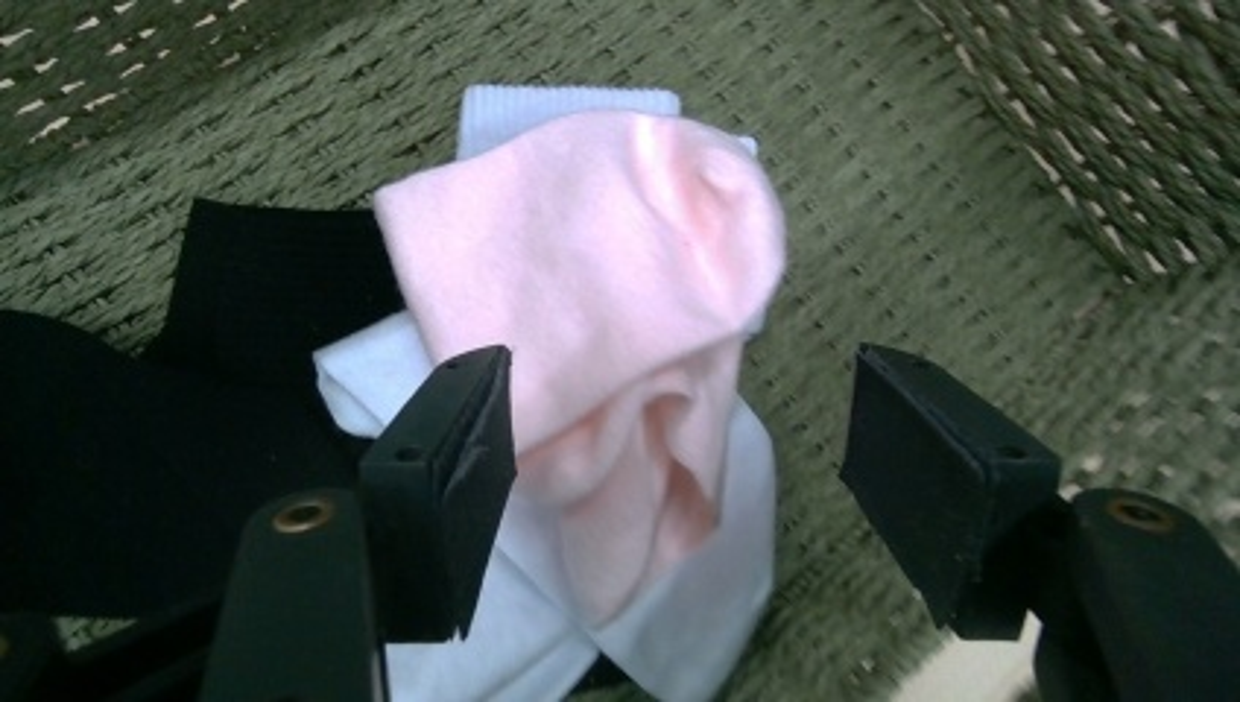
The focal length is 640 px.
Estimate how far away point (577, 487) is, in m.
0.142
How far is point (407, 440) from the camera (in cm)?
7.2
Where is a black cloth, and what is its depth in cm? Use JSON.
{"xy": [156, 443], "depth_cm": 16.5}
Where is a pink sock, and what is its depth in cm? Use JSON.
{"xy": [586, 244], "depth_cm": 14.6}
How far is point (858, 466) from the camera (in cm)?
9.9
